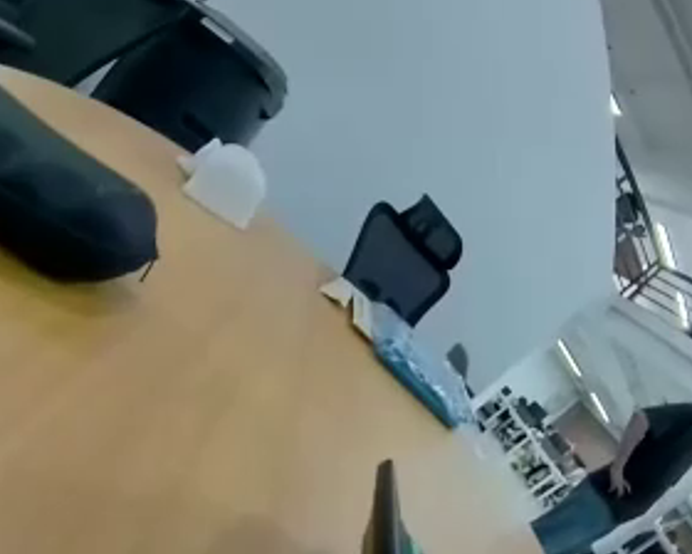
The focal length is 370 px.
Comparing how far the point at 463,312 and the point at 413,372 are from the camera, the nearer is the point at 413,372.
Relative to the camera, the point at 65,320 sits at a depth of 6 inches.
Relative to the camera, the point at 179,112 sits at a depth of 53 inches.
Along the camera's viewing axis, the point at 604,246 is 99 inches out.
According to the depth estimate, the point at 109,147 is 16 inches from the camera.
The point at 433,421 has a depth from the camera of 20 inches.
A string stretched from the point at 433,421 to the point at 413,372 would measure 3 inches.
